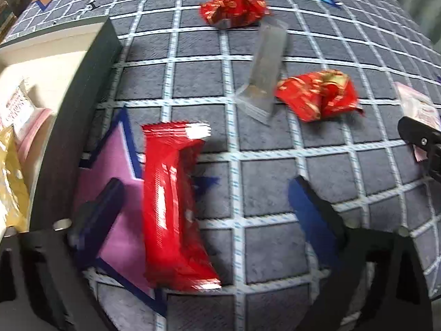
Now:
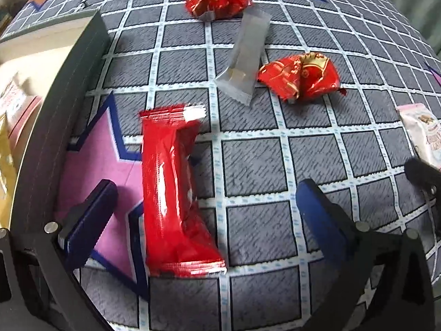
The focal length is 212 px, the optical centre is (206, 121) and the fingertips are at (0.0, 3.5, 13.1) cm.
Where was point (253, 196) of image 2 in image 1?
[270, 217]
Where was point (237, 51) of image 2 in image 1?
[256, 65]
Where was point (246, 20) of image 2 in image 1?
[264, 31]
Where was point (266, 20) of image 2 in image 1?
[284, 30]
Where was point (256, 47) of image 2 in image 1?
[274, 61]
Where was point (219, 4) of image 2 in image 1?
[236, 12]
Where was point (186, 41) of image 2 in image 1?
[201, 51]
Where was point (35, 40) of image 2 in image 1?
[42, 44]
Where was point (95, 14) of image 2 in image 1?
[105, 20]
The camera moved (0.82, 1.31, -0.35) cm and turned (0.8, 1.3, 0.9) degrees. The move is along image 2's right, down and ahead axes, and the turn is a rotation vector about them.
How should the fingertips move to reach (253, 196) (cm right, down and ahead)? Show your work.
In image 1: (270, 217)
Lens distortion: too large to triangulate
Depth by eye ≈ 10.7 cm
Right of the camera ≈ 2.5 cm
Down from the camera ≈ 4.0 cm
Offset = (right, down, depth) − fingertips = (2.5, 4.0, 10.7) − (0.0, 3.5, 13.1) = (2.5, 0.5, -2.4) cm
Between the fingers? maybe
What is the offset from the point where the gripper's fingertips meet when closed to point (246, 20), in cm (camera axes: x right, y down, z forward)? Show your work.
In image 1: (264, 31)
Lens distortion: too large to triangulate
Depth by eye ≈ 16.0 cm
Right of the camera ≈ 3.3 cm
Down from the camera ≈ -8.4 cm
Offset = (right, down, depth) − fingertips = (3.3, -8.4, 16.0) − (0.0, 3.5, 13.1) = (3.3, -11.9, 2.9) cm
Between the fingers? no
